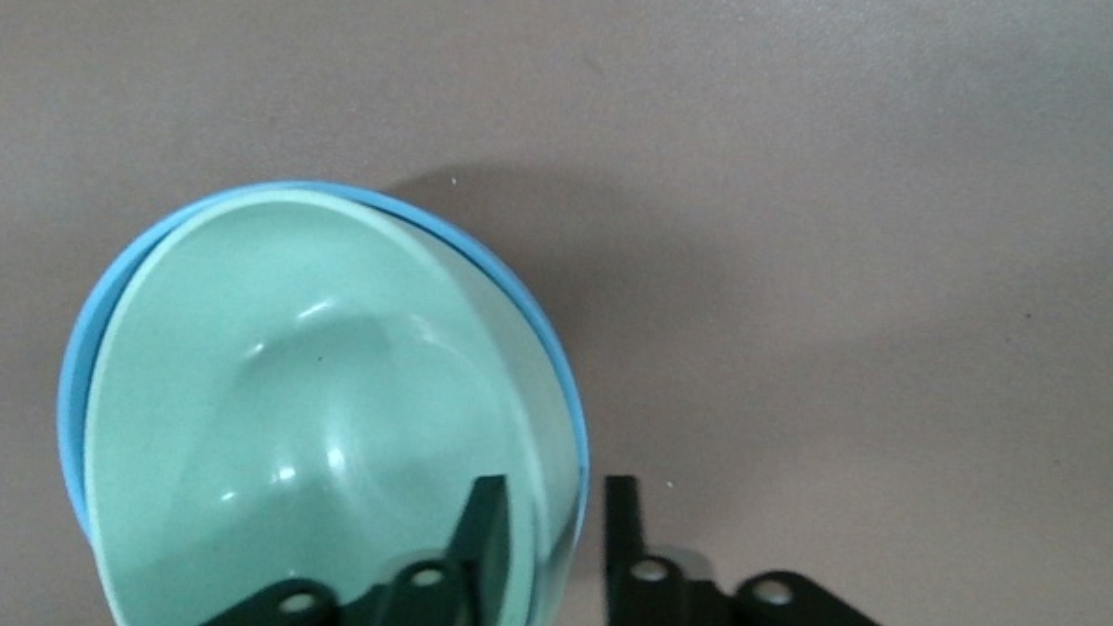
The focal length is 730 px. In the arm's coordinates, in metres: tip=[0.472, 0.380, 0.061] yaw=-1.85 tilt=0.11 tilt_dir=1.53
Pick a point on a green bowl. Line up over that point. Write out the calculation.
Green bowl: at (301, 419)
Spot straight below the gripper: (554, 516)
Gap right in the image ≈ -0.078 m
Gap up in the image ≈ 0.008 m
Image right, in the arm's axes = (cos(yaw), sin(yaw)) = (cos(-1.85), sin(-1.85)) = (-0.276, -0.961)
Image up, in the arm's axes = (-sin(yaw), cos(yaw)) = (0.961, -0.276)
Move = gap right * image right + gap up * image up = -0.078 * (-0.276, -0.961) + 0.008 * (0.961, -0.276) = (0.029, 0.073) m
Target = tip + move = (0.472, 0.380) + (0.029, 0.073) = (0.501, 0.453) m
Distance to move = sqrt(0.029^2 + 0.073^2) = 0.079 m
Lined up already (within 0.02 m)? 0.079 >= 0.02, so no
